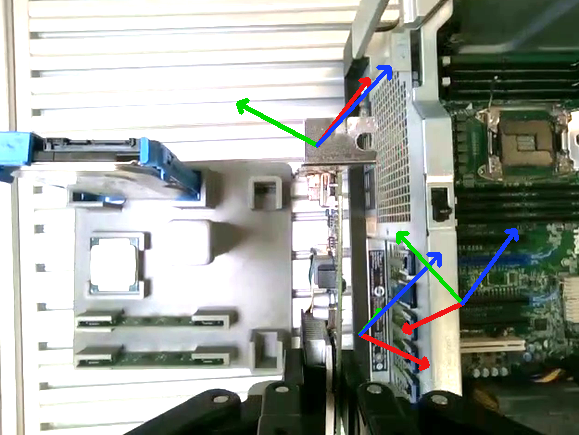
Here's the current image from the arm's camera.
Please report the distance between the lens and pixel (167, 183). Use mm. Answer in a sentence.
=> The depth of pixel (167, 183) is 273 mm.
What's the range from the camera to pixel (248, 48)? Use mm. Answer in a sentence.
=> From the viewpoint of this photo, pixel (248, 48) is 383 mm away.
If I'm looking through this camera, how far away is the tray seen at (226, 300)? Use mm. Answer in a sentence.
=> Seen from the camera, the tray seen at (226, 300) lies at a depth of 367 mm.
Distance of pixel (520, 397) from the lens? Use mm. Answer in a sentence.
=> The camera sees pixel (520, 397) at a depth of 309 mm.
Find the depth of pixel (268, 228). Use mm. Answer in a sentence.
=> Pixel (268, 228) appears at a camera distance of 372 mm.
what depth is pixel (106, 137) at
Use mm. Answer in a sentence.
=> The distance from the camera to pixel (106, 137) is 378 mm.
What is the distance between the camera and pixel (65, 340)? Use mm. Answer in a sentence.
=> Pixel (65, 340) lies at roughly 369 mm from the camera.
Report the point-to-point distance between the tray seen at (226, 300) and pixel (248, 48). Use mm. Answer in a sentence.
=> The direct distance between the tray seen at (226, 300) and pixel (248, 48) works out to 263 mm.
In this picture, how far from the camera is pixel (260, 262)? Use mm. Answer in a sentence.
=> Measured from the camera, pixel (260, 262) is 370 mm away.
